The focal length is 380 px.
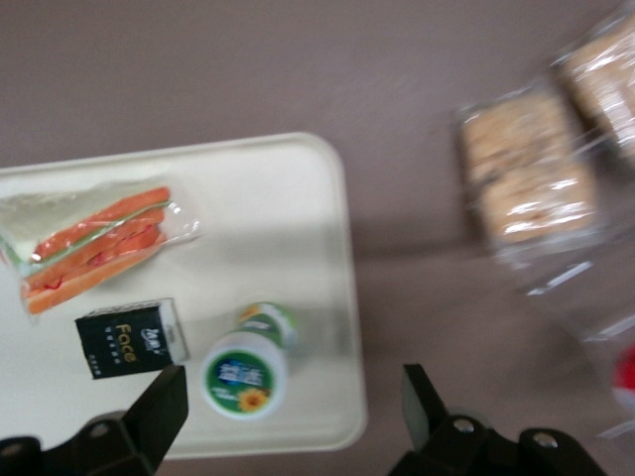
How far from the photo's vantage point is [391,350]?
0.322m

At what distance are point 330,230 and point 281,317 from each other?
81 mm

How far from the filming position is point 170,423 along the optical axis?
126 millimetres

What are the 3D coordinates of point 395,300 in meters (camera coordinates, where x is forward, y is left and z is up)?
(0.315, -0.060, -0.051)

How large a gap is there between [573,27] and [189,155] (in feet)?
0.983

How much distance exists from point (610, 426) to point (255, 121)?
39.0 cm

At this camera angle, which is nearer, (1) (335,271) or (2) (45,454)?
(2) (45,454)

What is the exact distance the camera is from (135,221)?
0.913 feet

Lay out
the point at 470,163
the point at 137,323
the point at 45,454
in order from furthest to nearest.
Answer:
the point at 137,323, the point at 470,163, the point at 45,454

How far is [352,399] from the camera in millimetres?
328

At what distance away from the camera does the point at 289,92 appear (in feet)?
0.955

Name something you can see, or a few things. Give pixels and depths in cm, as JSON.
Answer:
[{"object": "tray", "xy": [288, 219], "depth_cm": 30.6}]

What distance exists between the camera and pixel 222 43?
0.287 metres

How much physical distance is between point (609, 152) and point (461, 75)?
0.125 meters

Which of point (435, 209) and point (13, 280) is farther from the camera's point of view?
point (13, 280)

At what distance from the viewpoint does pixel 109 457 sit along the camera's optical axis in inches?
3.35

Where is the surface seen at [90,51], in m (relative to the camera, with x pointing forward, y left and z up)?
(0.294, 0.179, 0.146)

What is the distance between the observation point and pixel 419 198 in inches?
11.77
